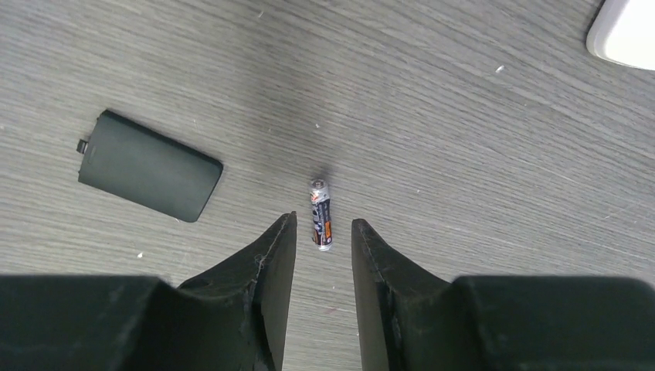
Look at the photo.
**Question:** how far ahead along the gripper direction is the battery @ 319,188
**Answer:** 2.9 cm

